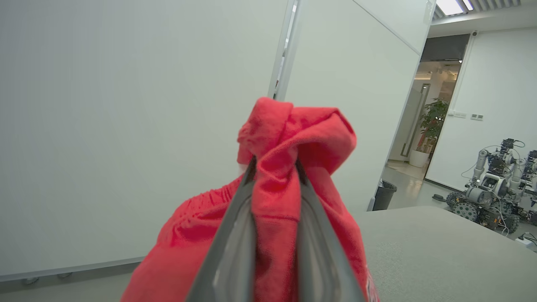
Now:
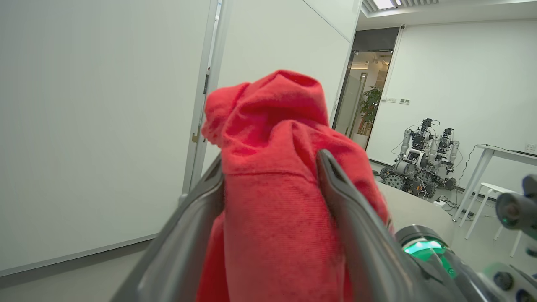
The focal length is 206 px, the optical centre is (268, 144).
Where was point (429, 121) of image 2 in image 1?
[511, 141]
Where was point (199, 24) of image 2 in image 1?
[271, 45]
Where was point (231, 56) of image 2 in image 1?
[298, 75]
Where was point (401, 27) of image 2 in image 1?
[472, 34]
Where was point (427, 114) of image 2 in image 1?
[507, 134]
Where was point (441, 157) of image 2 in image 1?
[524, 185]
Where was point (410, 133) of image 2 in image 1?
[486, 155]
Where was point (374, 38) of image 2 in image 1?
[440, 47]
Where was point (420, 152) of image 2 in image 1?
[499, 178]
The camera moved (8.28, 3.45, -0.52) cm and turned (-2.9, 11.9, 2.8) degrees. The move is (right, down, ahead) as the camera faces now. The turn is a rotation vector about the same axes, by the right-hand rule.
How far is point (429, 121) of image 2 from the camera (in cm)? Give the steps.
Same point in image 1: (511, 141)
Lens distortion: too large to triangulate
Depth by eye ≈ 245.6 cm
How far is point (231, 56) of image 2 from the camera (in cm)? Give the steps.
Same point in image 1: (298, 75)
Lens distortion: small
Without the rotation = (298, 75) rotated by (2.9, -11.9, -2.8) degrees = (251, 63)
Shift in x = 251 − 231 = 20 px
Pixels from centre = 251 − 268 = -17 px
Depth = (focal length × move right − pixels from centre × move ahead) ÷ shift = (206 × 8.28 − (-17) × (-0.52)) ÷ 20 = (1705.68 − 8.84) ÷ 20 = 1696.84 ÷ 20 = 84.8 cm
